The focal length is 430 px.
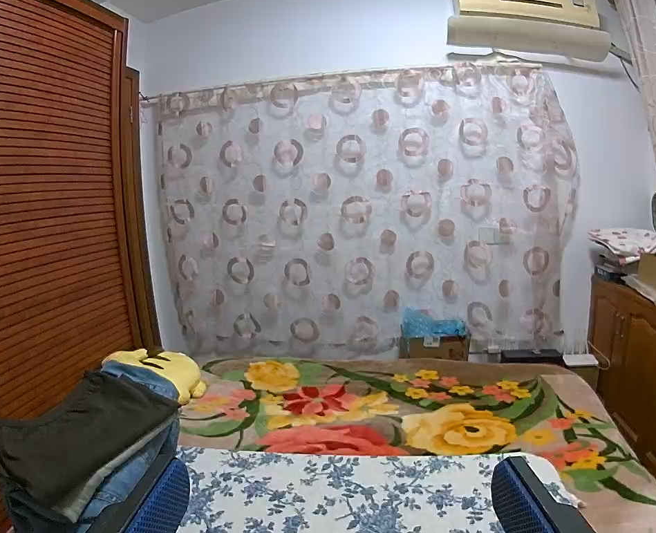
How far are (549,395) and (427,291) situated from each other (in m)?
1.056

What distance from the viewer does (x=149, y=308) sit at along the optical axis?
1513 millimetres

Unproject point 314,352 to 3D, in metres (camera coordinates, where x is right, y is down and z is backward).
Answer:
(-0.072, 0.461, -2.321)

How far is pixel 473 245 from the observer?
83.46 inches

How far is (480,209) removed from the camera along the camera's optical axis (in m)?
2.096

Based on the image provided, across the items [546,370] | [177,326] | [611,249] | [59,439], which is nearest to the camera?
[59,439]

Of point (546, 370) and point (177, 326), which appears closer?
point (546, 370)

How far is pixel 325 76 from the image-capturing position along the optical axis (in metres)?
2.180

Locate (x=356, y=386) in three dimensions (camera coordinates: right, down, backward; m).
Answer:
(0.091, 0.382, -1.358)

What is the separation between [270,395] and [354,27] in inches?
76.16

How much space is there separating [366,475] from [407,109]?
1991 millimetres

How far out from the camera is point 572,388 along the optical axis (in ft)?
4.060

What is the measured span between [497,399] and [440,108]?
150.5cm

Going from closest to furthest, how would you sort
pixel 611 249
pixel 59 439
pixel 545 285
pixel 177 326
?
pixel 59 439
pixel 611 249
pixel 545 285
pixel 177 326

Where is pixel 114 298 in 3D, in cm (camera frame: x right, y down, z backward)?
(-69.8, 7.8, -130.6)

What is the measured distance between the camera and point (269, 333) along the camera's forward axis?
93.48 inches

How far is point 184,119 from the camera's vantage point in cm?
235.5

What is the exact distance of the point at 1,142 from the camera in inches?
32.43

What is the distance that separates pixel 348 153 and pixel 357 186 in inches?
7.17

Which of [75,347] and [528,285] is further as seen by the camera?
[528,285]

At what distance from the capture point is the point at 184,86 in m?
2.351

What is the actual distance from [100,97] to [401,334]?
1.768 metres

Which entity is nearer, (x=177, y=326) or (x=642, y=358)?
(x=642, y=358)
